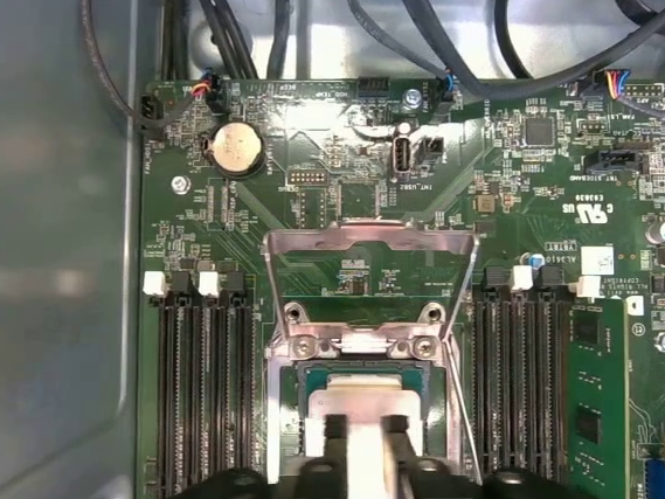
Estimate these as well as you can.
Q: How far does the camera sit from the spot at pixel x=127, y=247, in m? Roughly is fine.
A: 0.18
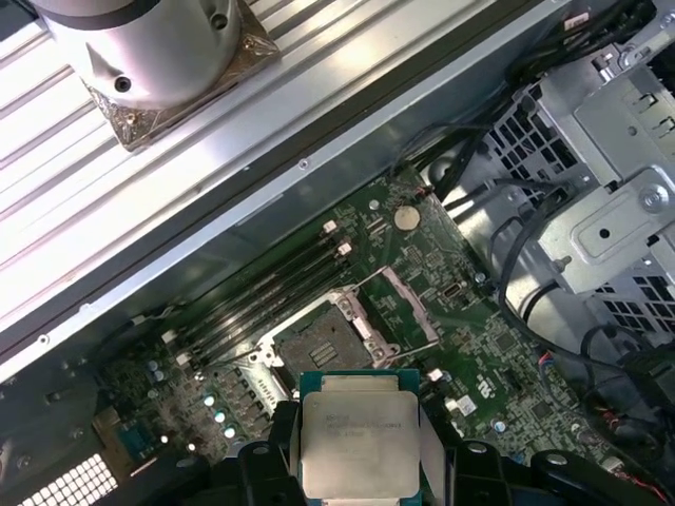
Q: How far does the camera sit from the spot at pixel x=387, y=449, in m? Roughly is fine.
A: 0.15
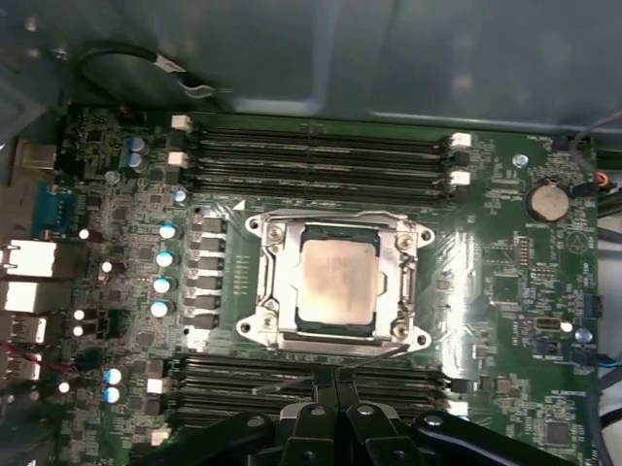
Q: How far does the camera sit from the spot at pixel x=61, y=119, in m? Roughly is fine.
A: 0.22
